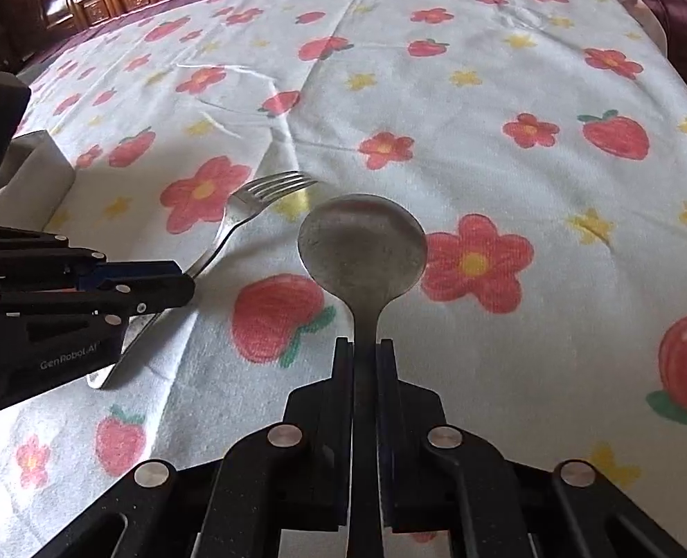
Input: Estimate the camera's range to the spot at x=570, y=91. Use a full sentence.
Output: Relative to the camera, the spot at x=570, y=91 sits at a depth of 254 millimeters.
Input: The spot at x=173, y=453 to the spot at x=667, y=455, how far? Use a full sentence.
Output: From the spot at x=173, y=453 to the spot at x=667, y=455 it is 210 millimeters.
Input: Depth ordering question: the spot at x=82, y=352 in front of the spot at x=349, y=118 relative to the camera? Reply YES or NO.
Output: YES
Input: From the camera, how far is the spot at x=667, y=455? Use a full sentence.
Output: Measured from the camera, the spot at x=667, y=455 is 123 millimeters away.
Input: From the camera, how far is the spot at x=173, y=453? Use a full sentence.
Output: The camera is separated from the spot at x=173, y=453 by 172 millimeters.
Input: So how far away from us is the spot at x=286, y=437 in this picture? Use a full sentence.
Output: The photo places the spot at x=286, y=437 at a depth of 82 millimeters.
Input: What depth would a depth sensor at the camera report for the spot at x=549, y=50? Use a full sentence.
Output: The spot at x=549, y=50 is at a depth of 290 millimeters.
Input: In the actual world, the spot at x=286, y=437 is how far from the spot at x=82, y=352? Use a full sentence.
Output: From the spot at x=286, y=437 to the spot at x=82, y=352 it is 93 millimeters.
